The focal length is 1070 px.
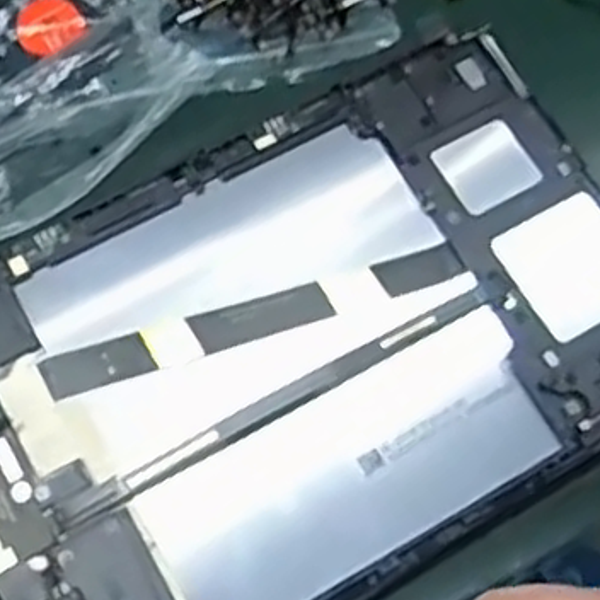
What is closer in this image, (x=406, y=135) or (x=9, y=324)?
(x=9, y=324)

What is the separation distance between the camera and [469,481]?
0.339 meters

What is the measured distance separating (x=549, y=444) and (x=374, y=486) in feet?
0.191

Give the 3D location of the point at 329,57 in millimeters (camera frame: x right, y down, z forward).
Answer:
(11, -94, 410)

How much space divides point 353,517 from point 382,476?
1.6cm

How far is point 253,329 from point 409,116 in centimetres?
9.7

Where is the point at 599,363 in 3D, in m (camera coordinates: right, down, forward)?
(0.097, 0.020, 0.357)

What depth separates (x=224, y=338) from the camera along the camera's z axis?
1.132 ft

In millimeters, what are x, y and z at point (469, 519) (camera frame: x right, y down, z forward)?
(52, 67, 336)

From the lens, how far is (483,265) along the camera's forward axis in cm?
36.3

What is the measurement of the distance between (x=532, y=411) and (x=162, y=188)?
0.142 m

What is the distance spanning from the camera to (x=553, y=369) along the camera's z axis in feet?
1.166

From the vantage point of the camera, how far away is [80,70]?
0.370 m

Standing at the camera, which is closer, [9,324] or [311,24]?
[9,324]

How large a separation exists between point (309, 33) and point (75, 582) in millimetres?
221

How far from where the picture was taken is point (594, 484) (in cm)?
37.3

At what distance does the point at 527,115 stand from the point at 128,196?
5.73 inches

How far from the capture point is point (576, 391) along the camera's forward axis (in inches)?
13.90

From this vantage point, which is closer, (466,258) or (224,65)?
(466,258)

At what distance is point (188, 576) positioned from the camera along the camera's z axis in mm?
323

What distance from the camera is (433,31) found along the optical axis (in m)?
0.393
